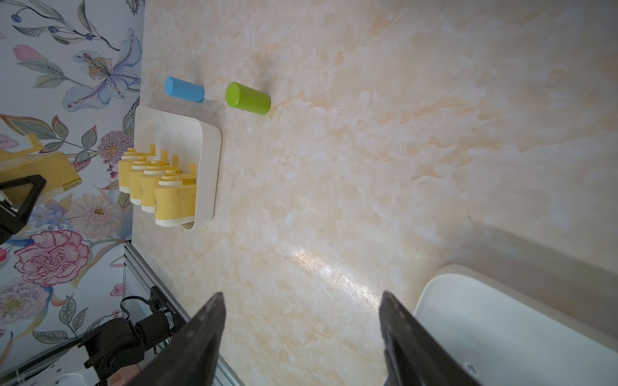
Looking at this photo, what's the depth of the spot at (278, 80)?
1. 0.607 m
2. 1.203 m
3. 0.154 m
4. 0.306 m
4. 0.306 m
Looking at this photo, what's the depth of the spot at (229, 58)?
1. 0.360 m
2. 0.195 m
1. 0.360 m
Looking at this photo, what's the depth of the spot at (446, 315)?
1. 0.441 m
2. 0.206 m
2. 0.206 m
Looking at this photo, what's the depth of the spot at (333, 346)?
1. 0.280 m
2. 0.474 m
1. 0.280 m
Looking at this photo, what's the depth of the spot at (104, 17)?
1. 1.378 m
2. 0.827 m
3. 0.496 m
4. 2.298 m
3. 0.496 m
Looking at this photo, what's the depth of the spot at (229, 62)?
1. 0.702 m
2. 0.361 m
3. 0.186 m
2. 0.361 m
